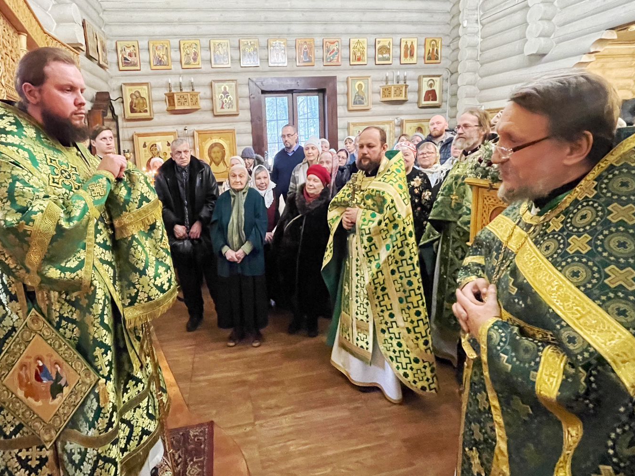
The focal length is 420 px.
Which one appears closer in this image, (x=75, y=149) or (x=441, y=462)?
(x=75, y=149)

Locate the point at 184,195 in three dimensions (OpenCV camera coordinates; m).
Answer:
(-1.37, -0.45, 4.37)

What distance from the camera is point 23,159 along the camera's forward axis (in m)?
1.46

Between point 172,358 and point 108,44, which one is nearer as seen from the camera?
point 172,358

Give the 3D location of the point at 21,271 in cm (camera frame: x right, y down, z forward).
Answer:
(-103, 12, 149)

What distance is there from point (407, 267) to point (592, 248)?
1955 mm

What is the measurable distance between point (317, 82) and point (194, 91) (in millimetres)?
2589

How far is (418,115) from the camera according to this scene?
9.56m

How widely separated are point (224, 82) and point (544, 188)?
27.7 feet

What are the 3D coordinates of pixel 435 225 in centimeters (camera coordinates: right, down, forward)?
(100, -11, 346)

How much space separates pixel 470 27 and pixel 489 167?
718 cm

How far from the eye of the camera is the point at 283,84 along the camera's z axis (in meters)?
8.90

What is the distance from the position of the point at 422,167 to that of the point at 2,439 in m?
4.26

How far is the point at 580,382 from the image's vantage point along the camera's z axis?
3.20ft

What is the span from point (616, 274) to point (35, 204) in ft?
5.65

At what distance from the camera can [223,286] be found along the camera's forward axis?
165 inches

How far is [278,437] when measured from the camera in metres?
2.78

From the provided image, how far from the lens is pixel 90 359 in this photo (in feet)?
5.28

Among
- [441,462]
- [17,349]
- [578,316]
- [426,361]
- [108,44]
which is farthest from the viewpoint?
[108,44]

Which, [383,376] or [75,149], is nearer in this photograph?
[75,149]

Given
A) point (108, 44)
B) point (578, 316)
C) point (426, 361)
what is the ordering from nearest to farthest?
point (578, 316) → point (426, 361) → point (108, 44)

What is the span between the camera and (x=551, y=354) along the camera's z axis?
1.05m

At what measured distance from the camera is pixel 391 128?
9.46m
